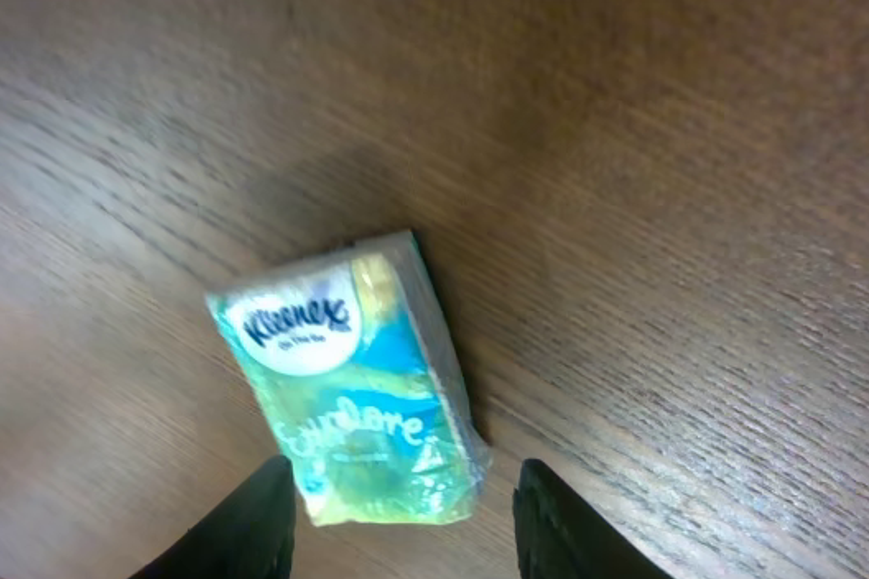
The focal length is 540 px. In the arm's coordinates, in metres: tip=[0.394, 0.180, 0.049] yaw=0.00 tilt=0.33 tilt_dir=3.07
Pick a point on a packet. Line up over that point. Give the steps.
Packet: pixel (333, 329)
Spot straight below the gripper: (454, 377)
Offset right in the picture ≈ -0.027 m
Offset up in the picture ≈ 0.011 m
Picture right, in the arm's axes = (cos(yaw), sin(yaw)) = (cos(0.00), sin(0.00)) = (1.000, 0.000)
Picture up, in the arm's axes = (-sin(yaw), cos(yaw)) = (0.000, 1.000)
Move = offset right × picture right + offset up × picture up = -0.027 × (1.000, 0.000) + 0.011 × (0.000, 1.000) = (-0.027, 0.011) m
Target = tip + move = (0.394, 0.180) + (-0.027, 0.011) = (0.367, 0.191) m
Distance to move = √((-0.027)² + 0.011²) = 0.029 m
Lined up before moving (within 0.02 m)? 0.029 ≥ 0.02, so no
